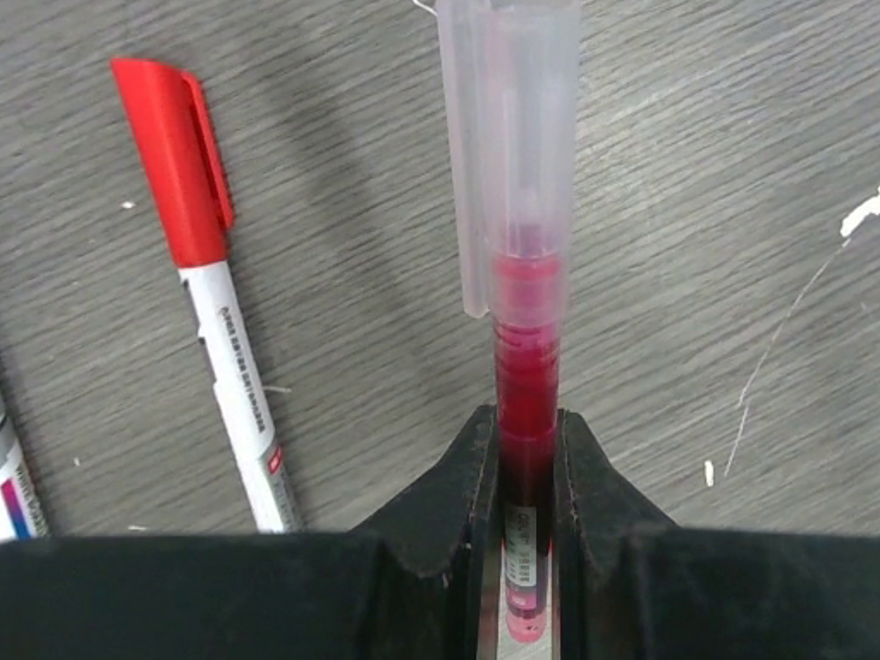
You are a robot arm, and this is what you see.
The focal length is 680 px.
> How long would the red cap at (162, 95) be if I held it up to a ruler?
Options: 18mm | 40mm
40mm
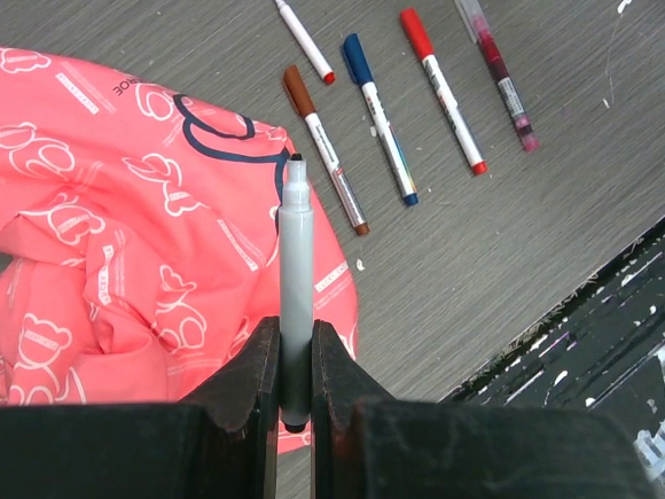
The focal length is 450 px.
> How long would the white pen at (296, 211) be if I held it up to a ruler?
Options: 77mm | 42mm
77mm
